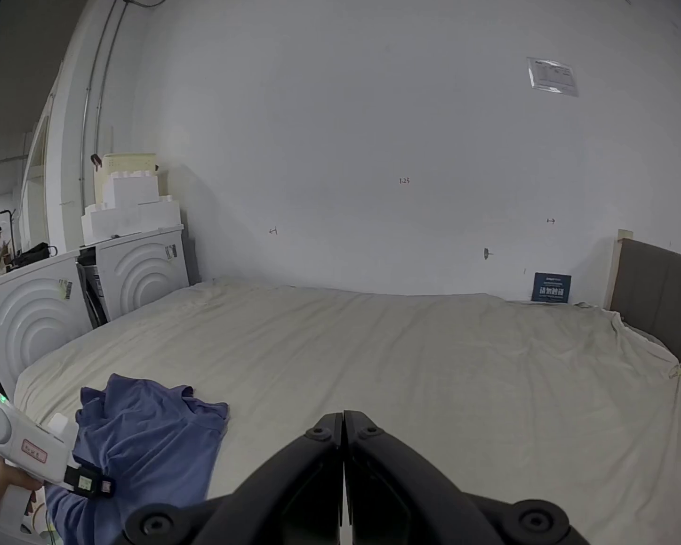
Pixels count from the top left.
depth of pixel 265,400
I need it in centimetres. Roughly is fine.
46 cm.
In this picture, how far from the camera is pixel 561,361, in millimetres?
Roughly 473 mm from the viewpoint.
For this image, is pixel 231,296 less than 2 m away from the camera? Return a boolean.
True
